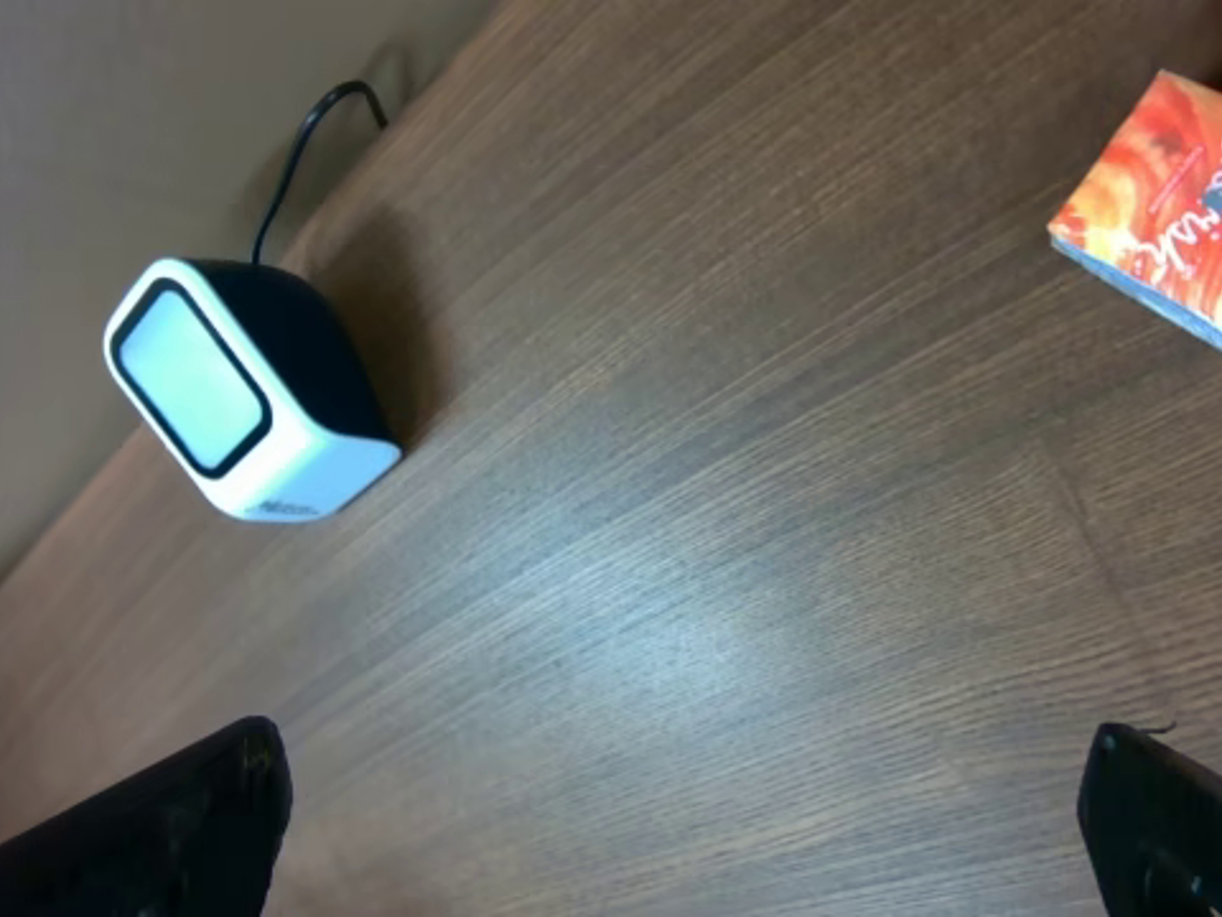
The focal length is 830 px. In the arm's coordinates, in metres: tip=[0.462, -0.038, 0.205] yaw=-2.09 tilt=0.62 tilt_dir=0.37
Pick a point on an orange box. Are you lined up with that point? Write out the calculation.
Orange box: pixel (1220, 217)
Where the gripper would land if lowered straight down: (986, 533)
Error right in the picture ~ 0.062 m
Error up in the picture ~ 0.093 m
Picture right, in the arm's axes = (cos(yaw), sin(yaw)) = (cos(-2.09), sin(-2.09)) = (-0.496, -0.868)
Picture up, in the arm's axes = (-sin(yaw), cos(yaw)) = (0.868, -0.496)
Move = error right * picture right + error up * picture up = 0.062 * (-0.496, -0.868) + 0.093 * (0.868, -0.496) = (0.050, -0.100) m
Goal = tip + move = (0.462, -0.038) + (0.050, -0.100) = (0.512, -0.138) m
Length of the move = sqrt(0.050**2 + (-0.100)**2) = 0.112 m
Lined up (within 0.02 m)? 0.112 >= 0.02, so no
